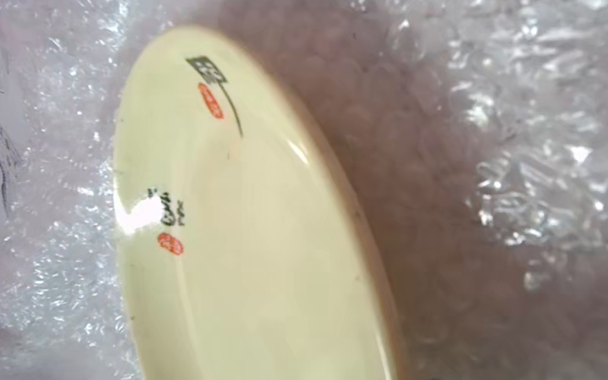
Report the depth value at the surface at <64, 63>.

25.5 cm

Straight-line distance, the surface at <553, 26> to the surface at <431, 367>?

7.7 cm

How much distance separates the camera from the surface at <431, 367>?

11.0 cm

